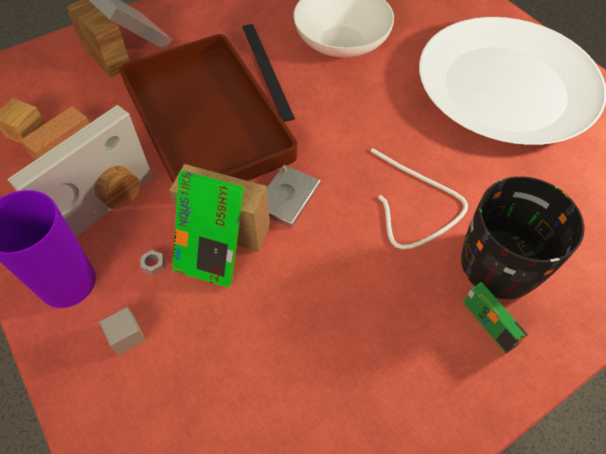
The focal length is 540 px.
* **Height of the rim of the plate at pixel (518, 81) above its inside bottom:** 0.9in
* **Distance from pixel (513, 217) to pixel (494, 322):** 5.7in
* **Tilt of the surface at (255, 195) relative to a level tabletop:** 1°
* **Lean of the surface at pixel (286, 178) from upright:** 90°
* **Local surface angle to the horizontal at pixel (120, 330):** 0°
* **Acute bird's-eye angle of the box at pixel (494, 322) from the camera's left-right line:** 59°
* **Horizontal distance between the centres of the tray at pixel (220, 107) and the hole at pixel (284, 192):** 7.4in
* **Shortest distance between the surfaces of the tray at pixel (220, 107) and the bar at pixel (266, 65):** 0.3in
